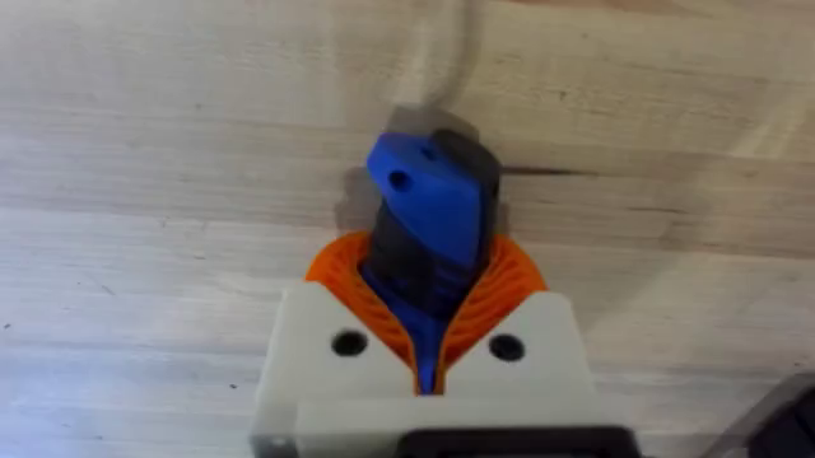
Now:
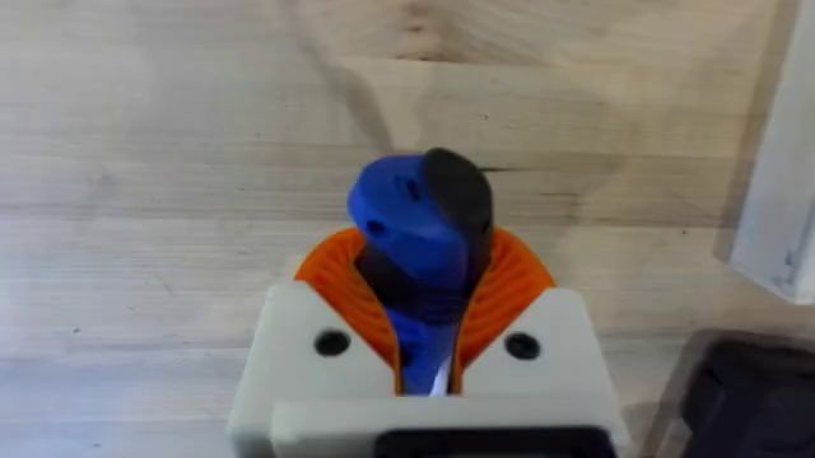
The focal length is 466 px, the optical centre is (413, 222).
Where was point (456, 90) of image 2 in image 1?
[518, 49]
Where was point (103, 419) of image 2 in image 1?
[66, 405]
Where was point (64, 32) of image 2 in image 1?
out of view
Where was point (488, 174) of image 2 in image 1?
[552, 178]
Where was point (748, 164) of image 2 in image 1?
out of view
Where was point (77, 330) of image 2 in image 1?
[7, 325]
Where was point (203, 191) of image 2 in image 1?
[128, 180]
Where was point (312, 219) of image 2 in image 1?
[288, 223]
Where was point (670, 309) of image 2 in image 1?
[772, 350]
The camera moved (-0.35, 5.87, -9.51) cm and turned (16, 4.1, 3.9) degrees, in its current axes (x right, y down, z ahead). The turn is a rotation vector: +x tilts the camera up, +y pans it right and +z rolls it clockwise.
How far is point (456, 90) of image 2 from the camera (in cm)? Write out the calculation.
Same point in image 1: (518, 49)
Lens distortion: small
With the camera's turn undone = (518, 49) rotated by (-16, -4.1, -3.9) degrees = (471, 183)
Parallax in y = 183 − 90 = 93 px
Pixels from centre = 183 − 222 = -39 px
Depth = (focal length × move down − pixels from centre × move ahead) / parallax = (466 × 5.87 − (-39) × (-9.51)) / 93 = (2735.42 − 370.89) / 93 = 2364.53 / 93 = 25.4 cm
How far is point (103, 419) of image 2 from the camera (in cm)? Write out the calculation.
Same point in image 1: (66, 405)
Lens distortion: small
With the camera's turn undone = (66, 405) rotated by (-16, -4.1, -3.9) degrees = (-41, 632)
Parallax in y = 632 − 419 = 213 px
Pixels from centre = 632 − 222 = 410 px
Depth = (focal length × move down − pixels from centre × move ahead) / parallax = (466 × 5.87 − 410 × (-9.51)) / 213 = (2735.42 − (-3899.1)) / 213 = 6634.52 / 213 = 31.1 cm
